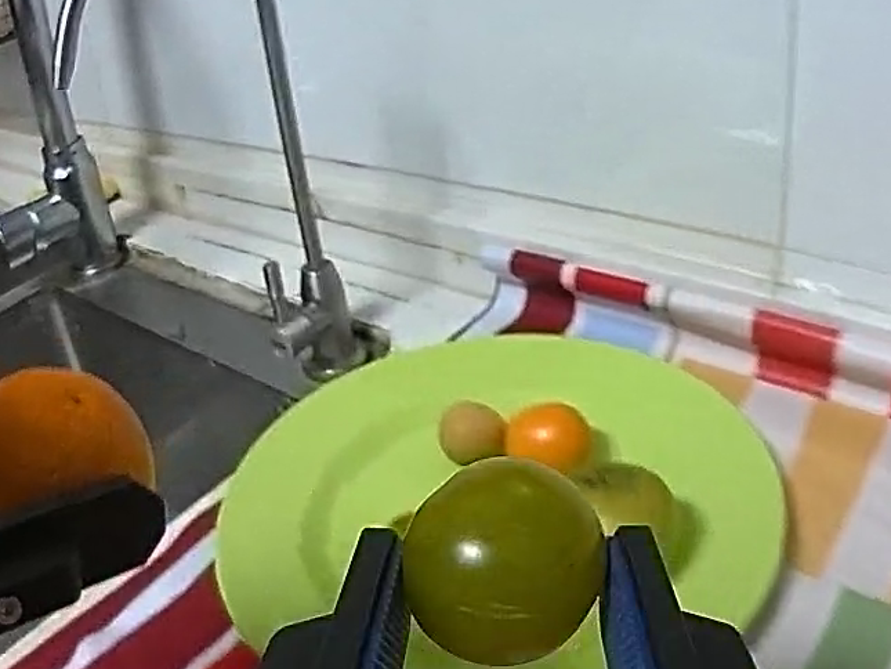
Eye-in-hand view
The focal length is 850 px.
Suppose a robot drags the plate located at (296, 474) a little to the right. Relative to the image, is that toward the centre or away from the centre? toward the centre
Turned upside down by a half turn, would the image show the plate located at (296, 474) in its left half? no
